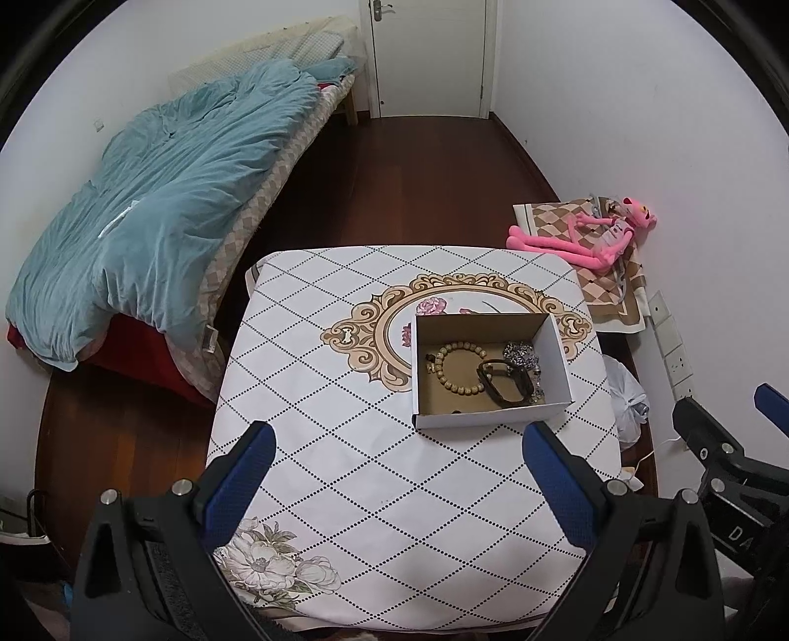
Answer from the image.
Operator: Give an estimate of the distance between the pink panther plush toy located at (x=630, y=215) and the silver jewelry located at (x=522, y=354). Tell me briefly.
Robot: That's roughly 25.5 in.
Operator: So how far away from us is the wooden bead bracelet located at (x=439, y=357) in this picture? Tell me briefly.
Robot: I'd estimate 15.5 in.
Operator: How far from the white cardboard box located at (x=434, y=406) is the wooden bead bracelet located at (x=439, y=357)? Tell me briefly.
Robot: Estimated: 2.6 in.
